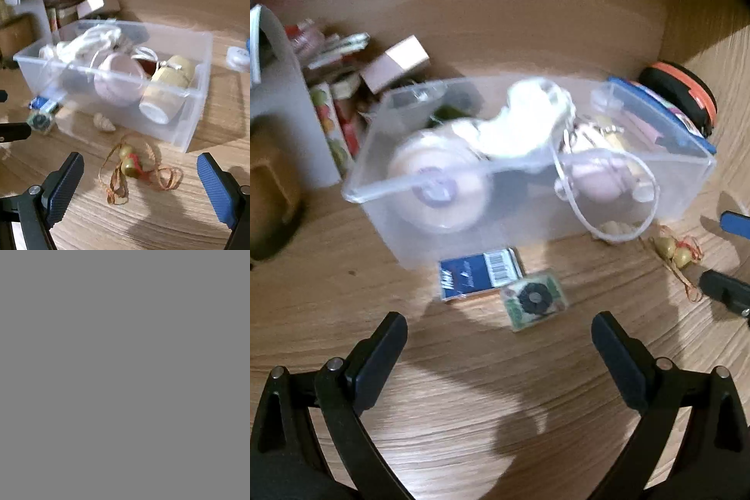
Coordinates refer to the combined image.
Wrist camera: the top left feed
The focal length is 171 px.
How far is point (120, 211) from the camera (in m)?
0.129
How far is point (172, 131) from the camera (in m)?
0.164
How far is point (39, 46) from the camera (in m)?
0.229
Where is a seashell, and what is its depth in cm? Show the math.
Position in the image: (103, 123)
Edges: (93, 116), (113, 131)
Size in pixels = √((113 - 93)² + (131 - 116)²) = 25 px
Actual size ≈ 2.8 cm
Depth = focal length · actual size / size in pixels = 171 · 2.8 / 25 = 19.2 cm
